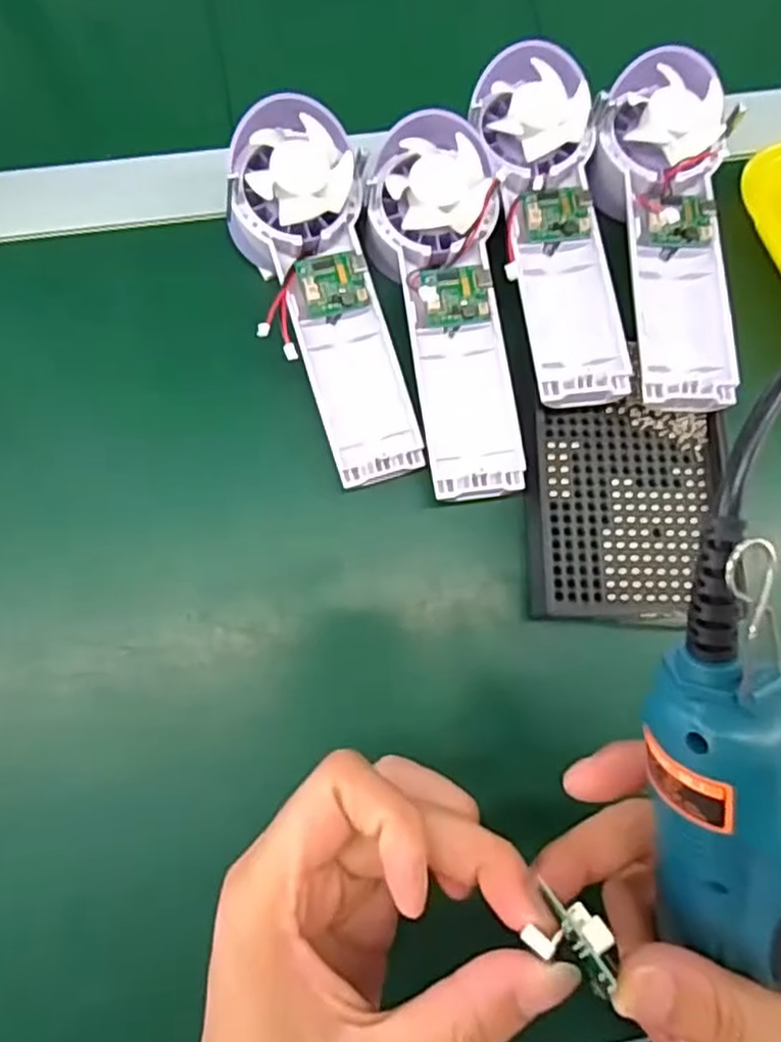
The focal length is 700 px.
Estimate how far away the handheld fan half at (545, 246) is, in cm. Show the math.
Opposite edges: (519, 41), (574, 407)
True size ~ 17.3 cm
Size in the image = sqrt((574 - 519)**2 + (407 - 41)**2) = 370 px
Distance from the camera = focal length * true size / size in the image = 700 * 17.3 / 370 = 32.7 cm
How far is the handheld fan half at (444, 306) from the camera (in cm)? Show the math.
Opposite edges: (417, 111), (459, 503)
True size ~ 18.2 cm
Size in the image = sqrt((459 - 417)**2 + (503 - 111)**2) = 394 px
Distance from the camera = focal length * true size / size in the image = 700 * 18.2 / 394 = 32.3 cm
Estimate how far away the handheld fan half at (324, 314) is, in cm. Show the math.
Opposite edges: (273, 94), (356, 490)
True size ~ 19.0 cm
Size in the image = sqrt((356 - 273)**2 + (490 - 94)**2) = 405 px
Distance from the camera = focal length * true size / size in the image = 700 * 19.0 / 405 = 32.8 cm
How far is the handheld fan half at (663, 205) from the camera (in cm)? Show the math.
Opposite edges: (659, 47), (668, 411)
True size ~ 17.1 cm
Size in the image = sqrt((668 - 659)**2 + (411 - 47)**2) = 364 px
Distance from the camera = focal length * true size / size in the image = 700 * 17.1 / 364 = 32.9 cm
